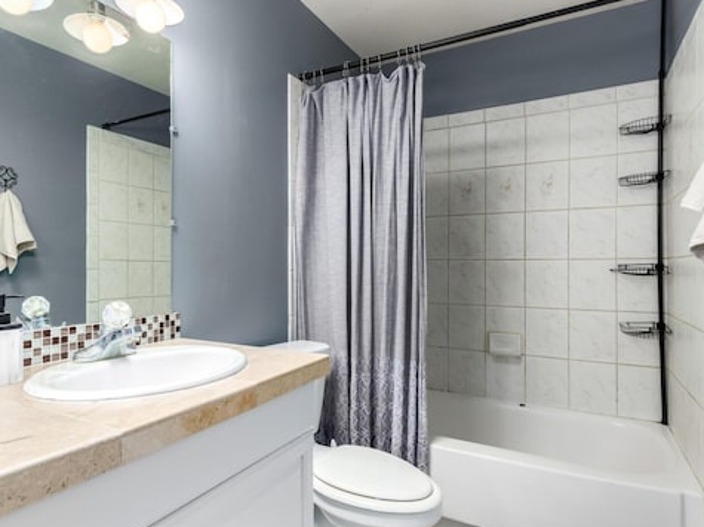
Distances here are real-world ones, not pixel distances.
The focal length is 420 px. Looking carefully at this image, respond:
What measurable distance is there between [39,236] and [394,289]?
3.93 feet

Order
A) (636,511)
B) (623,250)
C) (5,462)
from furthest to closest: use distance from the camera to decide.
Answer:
(623,250)
(636,511)
(5,462)

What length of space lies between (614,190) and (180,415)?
222 centimetres

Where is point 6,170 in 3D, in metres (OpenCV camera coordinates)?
(-0.79, -0.21, 0.93)

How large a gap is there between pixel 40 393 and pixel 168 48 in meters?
1.12

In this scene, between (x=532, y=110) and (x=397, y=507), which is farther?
(x=532, y=110)

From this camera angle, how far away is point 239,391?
78 centimetres

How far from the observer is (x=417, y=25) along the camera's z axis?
227 centimetres

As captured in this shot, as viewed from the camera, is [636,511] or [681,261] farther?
[681,261]

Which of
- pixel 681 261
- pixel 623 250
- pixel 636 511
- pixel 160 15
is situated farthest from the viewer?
pixel 623 250

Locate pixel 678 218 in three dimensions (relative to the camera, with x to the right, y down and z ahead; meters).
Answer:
(1.29, -0.18, 1.74)

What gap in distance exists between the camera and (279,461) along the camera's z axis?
0.92m

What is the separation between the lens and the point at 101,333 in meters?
1.09

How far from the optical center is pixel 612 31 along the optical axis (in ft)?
7.09

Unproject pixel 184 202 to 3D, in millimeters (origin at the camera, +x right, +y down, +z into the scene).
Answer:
(-566, -206, 1391)

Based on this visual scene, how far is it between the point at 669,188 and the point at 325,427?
183cm

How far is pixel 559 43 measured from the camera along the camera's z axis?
2.26 meters

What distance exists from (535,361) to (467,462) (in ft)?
2.76

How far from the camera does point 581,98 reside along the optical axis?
220cm

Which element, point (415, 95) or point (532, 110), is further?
point (532, 110)

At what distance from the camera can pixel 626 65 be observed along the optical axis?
213 cm

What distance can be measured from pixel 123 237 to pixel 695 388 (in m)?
1.93

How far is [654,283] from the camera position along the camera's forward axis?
205 centimetres
